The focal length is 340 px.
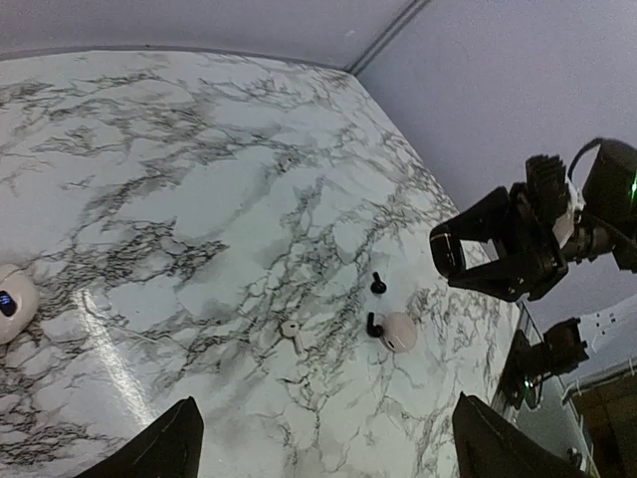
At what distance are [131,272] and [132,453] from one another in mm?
213

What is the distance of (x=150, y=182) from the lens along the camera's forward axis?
290 mm

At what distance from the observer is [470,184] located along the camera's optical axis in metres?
0.726

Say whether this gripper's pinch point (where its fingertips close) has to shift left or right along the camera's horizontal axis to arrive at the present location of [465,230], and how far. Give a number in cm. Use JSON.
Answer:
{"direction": "right", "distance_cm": 12.5}

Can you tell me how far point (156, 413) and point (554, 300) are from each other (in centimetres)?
81.8

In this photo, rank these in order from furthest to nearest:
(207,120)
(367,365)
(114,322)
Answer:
(207,120)
(367,365)
(114,322)

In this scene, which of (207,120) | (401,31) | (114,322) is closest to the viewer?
(114,322)

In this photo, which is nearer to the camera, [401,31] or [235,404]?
[235,404]

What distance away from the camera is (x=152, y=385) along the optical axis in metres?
0.209

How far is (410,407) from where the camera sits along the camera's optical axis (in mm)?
345

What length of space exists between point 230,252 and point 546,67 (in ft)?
2.335

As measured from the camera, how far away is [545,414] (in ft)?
1.814

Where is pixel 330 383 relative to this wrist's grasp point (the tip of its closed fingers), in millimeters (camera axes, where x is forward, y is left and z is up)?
(209, -5, -79)

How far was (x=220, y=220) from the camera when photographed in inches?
12.59

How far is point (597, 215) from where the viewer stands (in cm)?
24.5

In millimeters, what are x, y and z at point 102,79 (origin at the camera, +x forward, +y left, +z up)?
(304, 263, 196)

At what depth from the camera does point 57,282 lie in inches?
7.74

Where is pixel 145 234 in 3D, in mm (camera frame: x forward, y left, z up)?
(264, 155, 10)

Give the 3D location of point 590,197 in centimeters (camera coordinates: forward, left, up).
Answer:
(24.7, -25.1, 4.5)

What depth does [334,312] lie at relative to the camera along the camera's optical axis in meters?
0.351

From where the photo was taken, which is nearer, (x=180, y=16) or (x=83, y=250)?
(x=83, y=250)

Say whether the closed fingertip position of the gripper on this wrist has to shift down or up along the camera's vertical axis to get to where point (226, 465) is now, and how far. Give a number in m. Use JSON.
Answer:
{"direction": "down", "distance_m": 0.112}

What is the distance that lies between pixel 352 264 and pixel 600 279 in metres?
0.622

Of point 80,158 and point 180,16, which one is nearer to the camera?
point 80,158

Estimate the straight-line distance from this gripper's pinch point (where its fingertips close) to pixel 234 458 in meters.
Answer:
0.178

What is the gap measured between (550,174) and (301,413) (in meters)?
0.275

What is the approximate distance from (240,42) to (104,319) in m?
0.514
